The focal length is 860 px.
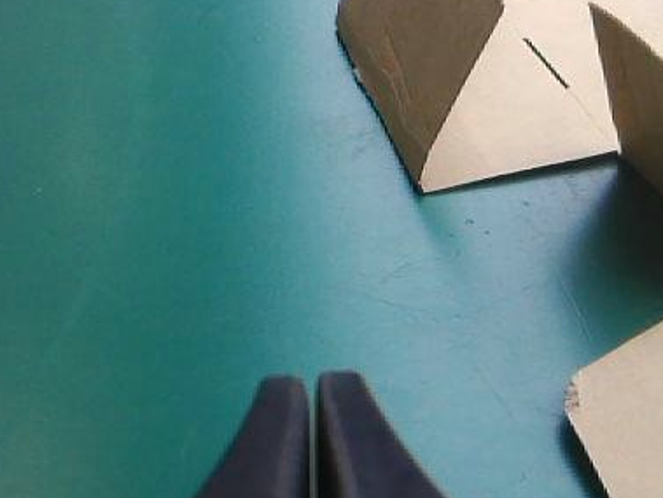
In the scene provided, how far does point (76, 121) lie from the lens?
0.489 metres

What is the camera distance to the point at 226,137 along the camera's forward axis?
0.469m

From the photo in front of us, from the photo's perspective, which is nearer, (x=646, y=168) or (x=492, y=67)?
(x=646, y=168)

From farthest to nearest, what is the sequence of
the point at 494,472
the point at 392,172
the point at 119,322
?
1. the point at 392,172
2. the point at 119,322
3. the point at 494,472

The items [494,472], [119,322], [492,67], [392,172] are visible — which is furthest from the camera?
[492,67]

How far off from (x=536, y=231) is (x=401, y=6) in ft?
0.495

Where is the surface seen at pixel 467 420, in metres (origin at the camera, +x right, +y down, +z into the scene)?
(0.051, 0.064, 0.328)

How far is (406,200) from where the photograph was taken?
0.423 meters

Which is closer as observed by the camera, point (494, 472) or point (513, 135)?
point (494, 472)

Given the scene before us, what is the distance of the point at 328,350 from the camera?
1.166 feet

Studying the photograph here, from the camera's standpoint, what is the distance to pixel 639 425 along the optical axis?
1.058 ft

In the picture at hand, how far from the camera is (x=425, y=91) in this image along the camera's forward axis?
17.03 inches

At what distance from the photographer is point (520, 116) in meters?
0.470

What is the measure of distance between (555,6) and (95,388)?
38.3 cm

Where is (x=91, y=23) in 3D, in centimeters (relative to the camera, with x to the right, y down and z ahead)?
(-16.2, -15.3, 57.5)

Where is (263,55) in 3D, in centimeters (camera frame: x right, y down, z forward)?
(-4.3, -12.1, 53.4)

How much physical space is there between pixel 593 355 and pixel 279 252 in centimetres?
14.3

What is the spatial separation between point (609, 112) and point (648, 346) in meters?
0.164

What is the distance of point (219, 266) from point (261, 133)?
10.5 cm

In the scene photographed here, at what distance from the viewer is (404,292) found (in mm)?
377

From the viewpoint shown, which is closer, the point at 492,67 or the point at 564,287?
the point at 564,287

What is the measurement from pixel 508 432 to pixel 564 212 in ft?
0.426

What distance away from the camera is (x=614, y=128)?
0.456 meters
